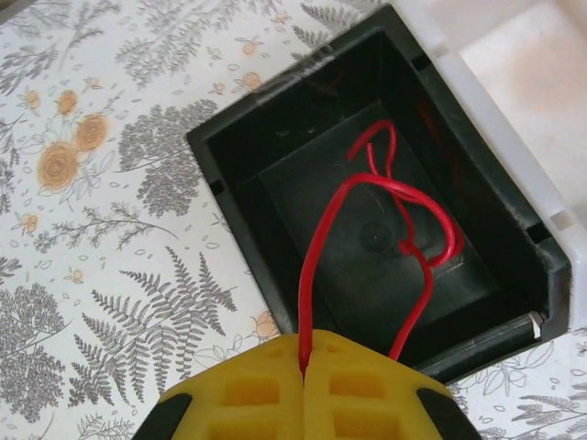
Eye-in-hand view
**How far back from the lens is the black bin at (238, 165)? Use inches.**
around 8.4 in

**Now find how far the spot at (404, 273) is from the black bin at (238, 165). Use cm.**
around 12.2 cm

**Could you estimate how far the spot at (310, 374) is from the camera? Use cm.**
around 6.9 cm

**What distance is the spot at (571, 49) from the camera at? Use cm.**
around 21.6 cm

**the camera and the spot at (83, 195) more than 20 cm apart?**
yes

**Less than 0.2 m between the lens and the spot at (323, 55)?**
yes

